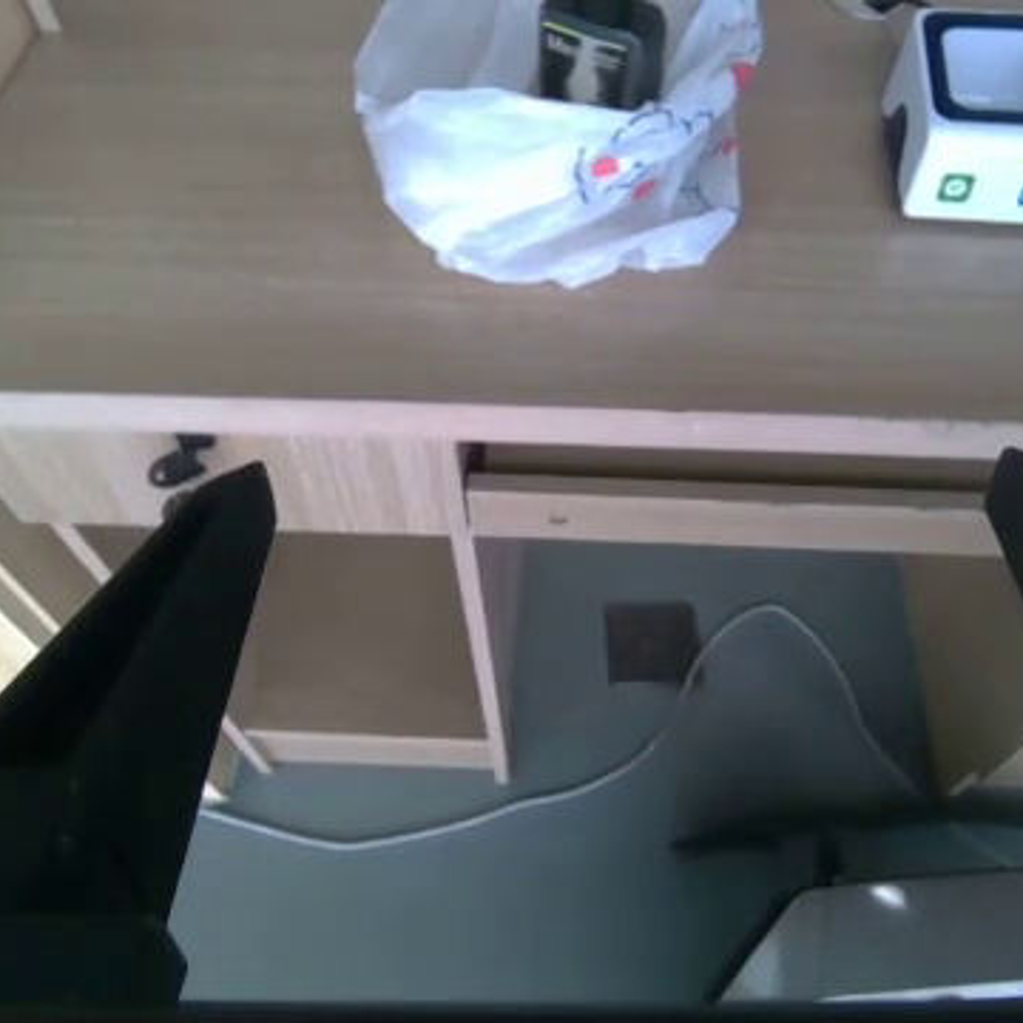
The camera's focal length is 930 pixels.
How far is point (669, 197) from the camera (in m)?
0.520
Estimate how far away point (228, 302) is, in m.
0.510
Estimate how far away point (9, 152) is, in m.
0.581
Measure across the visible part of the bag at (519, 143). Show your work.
Actual size: about 21.1 cm
Opposite edges: (370, 143), (734, 143)
Apparent size = 734 - 370 = 364 px
